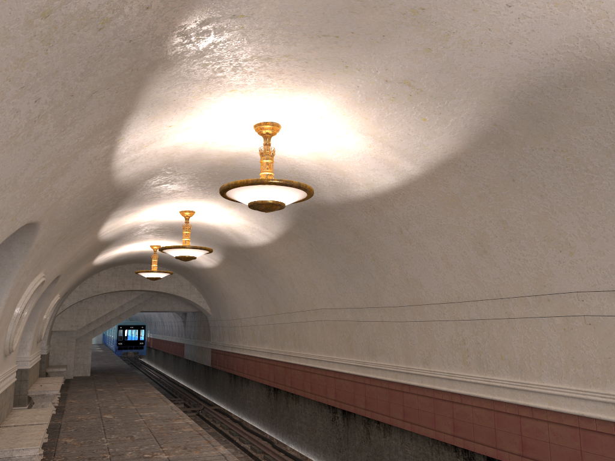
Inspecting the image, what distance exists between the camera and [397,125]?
5.33 metres

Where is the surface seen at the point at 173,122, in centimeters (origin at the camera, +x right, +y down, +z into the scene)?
(-127, -102, 504)

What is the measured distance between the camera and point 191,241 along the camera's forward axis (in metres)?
13.5

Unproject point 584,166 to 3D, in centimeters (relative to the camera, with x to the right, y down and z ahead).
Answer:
(232, -54, 447)

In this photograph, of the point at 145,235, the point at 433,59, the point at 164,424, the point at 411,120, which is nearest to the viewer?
the point at 433,59

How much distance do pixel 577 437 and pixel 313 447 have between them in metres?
7.06

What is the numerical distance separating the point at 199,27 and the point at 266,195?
2.27 meters

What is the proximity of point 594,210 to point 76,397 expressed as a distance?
44.7 ft

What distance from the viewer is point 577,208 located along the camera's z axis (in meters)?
4.78

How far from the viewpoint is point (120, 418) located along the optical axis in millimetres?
10831

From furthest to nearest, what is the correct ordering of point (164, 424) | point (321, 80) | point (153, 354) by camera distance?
point (153, 354) > point (164, 424) > point (321, 80)

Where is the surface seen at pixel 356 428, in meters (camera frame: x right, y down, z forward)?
(0.89, 3.59, 9.66)

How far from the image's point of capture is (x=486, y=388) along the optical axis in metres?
6.48

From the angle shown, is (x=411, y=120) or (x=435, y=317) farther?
(x=435, y=317)

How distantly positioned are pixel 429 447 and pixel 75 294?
14067mm

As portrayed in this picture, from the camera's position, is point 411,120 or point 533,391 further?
point 533,391

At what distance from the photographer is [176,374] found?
27699 millimetres

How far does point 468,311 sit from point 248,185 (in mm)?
3304

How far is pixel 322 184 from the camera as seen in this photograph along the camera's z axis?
289 inches

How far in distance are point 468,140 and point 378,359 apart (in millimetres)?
4866

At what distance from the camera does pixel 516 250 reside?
18.5ft

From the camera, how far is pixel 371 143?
19.1ft

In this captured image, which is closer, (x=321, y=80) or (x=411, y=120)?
(x=321, y=80)
